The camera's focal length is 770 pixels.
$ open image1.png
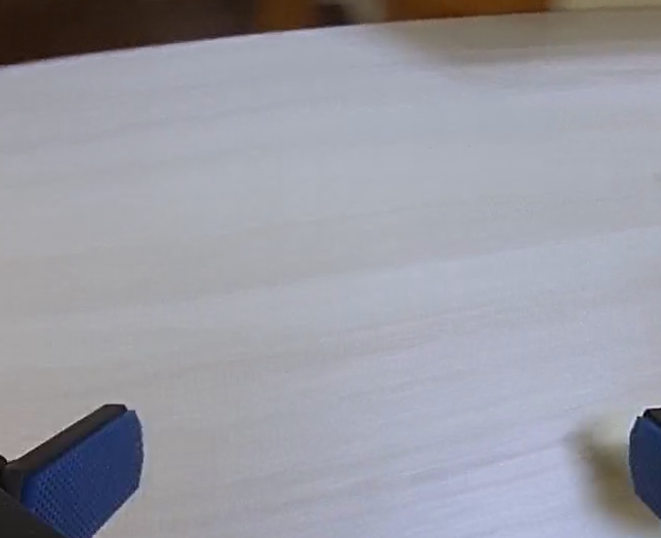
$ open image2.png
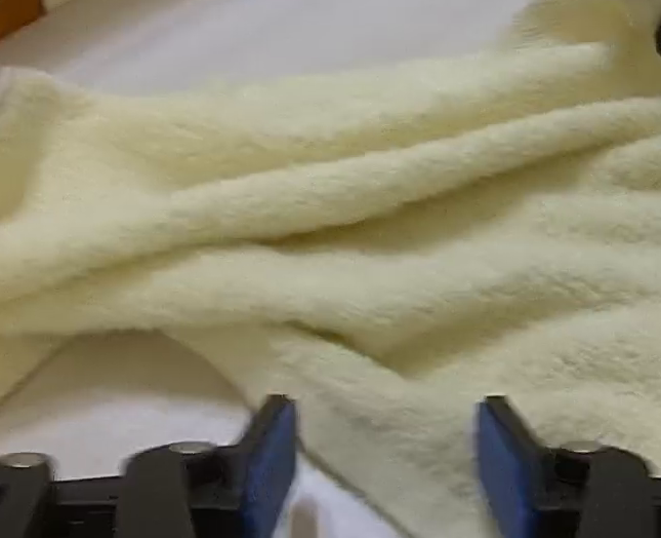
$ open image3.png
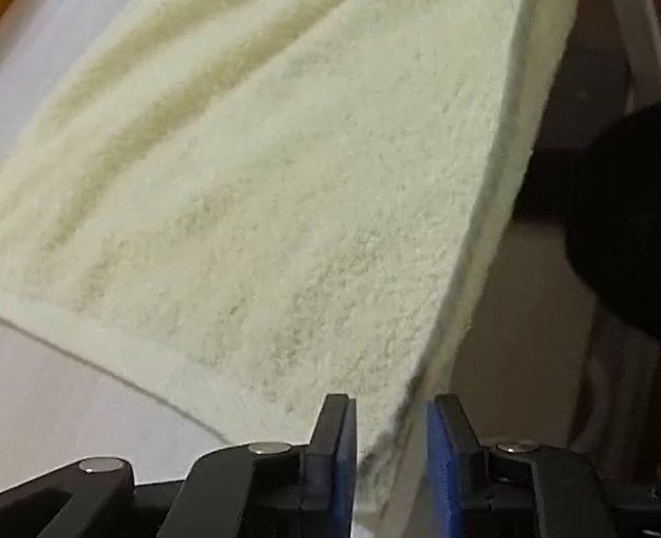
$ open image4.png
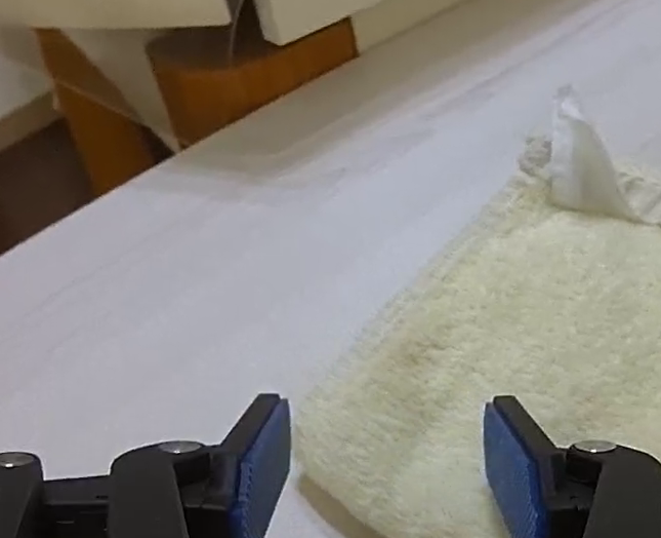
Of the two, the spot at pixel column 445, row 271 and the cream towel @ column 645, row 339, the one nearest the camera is the cream towel @ column 645, row 339.
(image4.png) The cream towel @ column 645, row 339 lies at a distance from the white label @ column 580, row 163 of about 6 cm.
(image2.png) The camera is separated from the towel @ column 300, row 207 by 21 cm.
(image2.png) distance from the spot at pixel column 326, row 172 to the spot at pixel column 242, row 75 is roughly 11 cm
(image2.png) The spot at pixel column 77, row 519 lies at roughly 9 cm from the camera.
